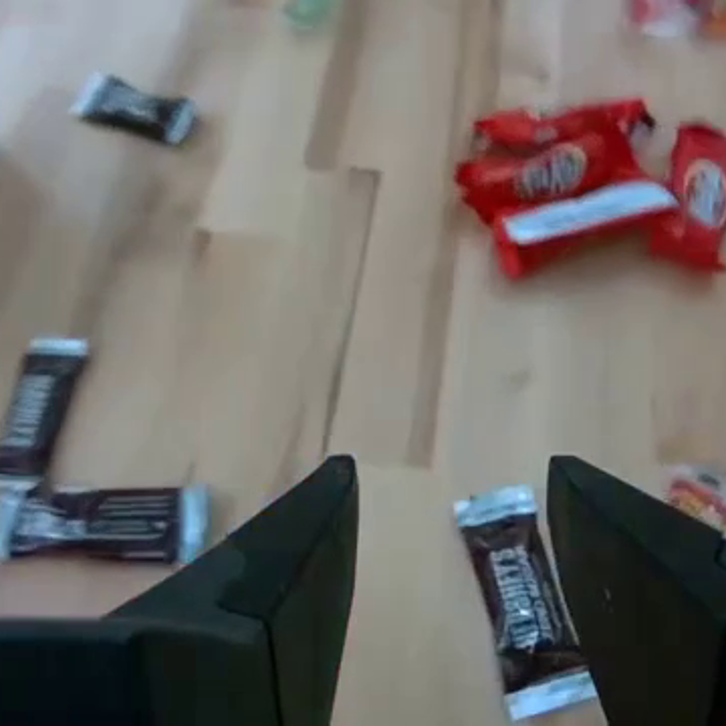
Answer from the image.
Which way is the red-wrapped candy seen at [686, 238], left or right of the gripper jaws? right
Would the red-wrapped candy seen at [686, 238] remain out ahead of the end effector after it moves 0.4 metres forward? no
